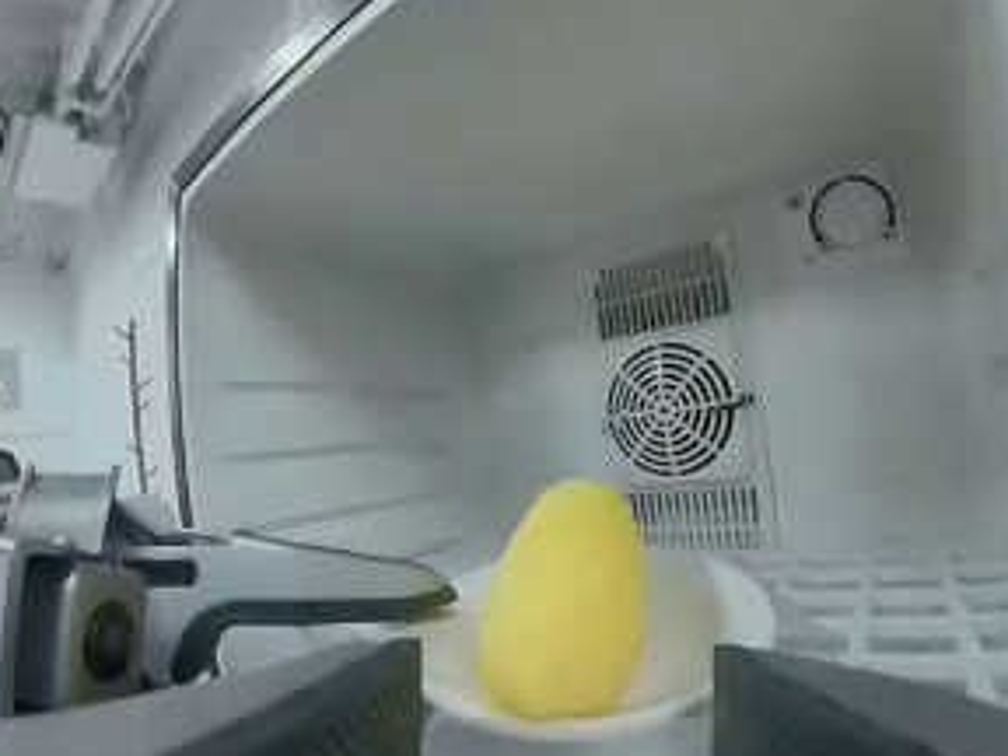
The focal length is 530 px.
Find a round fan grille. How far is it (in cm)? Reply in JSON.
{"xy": [670, 411], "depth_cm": 31.4}
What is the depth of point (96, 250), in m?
2.806
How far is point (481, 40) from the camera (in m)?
0.176
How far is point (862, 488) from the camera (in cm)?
26.0
